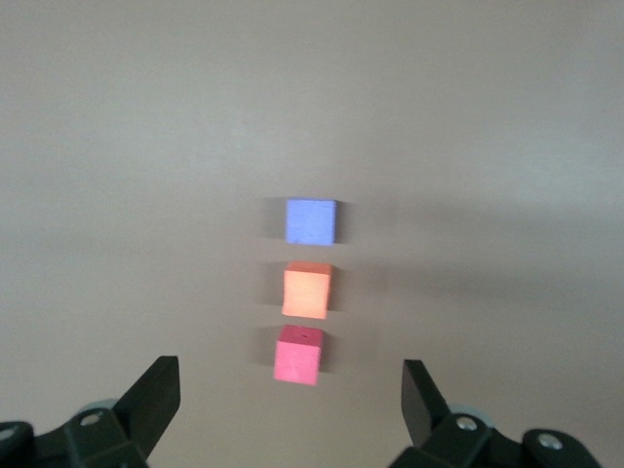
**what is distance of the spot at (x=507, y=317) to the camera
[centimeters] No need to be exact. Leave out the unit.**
56

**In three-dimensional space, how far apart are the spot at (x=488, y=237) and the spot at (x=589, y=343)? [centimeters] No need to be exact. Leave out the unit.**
22

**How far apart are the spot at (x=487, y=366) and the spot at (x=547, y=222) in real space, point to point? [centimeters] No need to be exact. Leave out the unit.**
23

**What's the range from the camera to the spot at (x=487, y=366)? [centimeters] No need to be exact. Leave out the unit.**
57

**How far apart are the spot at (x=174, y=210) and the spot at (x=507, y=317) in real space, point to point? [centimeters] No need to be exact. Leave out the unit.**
52

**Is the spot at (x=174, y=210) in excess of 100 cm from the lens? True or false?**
False.

